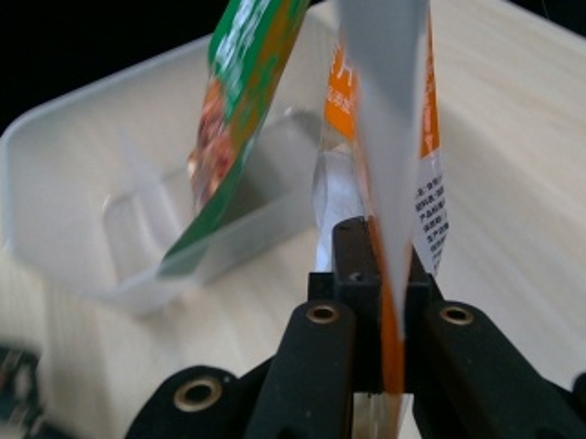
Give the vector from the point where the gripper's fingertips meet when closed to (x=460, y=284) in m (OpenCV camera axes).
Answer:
(0.091, 0.036, 0.139)

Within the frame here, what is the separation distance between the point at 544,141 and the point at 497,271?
0.431ft

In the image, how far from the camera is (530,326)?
22.5cm

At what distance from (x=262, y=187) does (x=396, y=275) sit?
26.8 centimetres

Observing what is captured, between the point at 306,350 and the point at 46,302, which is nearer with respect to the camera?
the point at 306,350

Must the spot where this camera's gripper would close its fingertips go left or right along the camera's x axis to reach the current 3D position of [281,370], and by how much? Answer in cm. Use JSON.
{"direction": "left", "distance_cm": 2.0}

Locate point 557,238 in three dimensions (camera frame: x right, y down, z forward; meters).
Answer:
(0.179, 0.013, 0.254)

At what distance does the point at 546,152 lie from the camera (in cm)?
29.8

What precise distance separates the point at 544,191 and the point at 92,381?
33.8 cm

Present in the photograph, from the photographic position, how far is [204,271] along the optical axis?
0.279 meters

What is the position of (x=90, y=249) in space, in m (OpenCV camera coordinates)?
(-0.156, 0.024, 0.322)

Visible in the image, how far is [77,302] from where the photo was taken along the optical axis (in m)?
0.306

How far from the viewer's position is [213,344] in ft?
0.865

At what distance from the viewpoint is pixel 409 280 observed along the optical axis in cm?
7.6

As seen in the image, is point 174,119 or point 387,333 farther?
point 174,119

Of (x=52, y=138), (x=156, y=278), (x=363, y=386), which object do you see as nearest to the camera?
(x=363, y=386)

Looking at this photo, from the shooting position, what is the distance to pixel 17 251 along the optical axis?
9.01 inches

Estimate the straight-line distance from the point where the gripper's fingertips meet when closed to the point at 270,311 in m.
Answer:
0.170

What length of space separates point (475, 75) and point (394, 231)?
356 mm

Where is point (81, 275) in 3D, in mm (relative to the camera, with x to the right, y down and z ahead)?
(-144, 38, 283)

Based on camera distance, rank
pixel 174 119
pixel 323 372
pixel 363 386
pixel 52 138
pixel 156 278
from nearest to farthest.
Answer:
pixel 323 372 → pixel 363 386 → pixel 156 278 → pixel 52 138 → pixel 174 119

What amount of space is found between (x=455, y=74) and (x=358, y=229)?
33.7 centimetres

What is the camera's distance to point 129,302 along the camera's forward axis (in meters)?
0.260

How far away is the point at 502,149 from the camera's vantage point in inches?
12.14

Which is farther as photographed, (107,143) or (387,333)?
(107,143)

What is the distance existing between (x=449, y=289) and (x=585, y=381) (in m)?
0.207

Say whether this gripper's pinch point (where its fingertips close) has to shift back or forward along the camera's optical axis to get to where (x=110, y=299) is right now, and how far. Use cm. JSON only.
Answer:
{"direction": "forward", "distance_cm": 13.4}
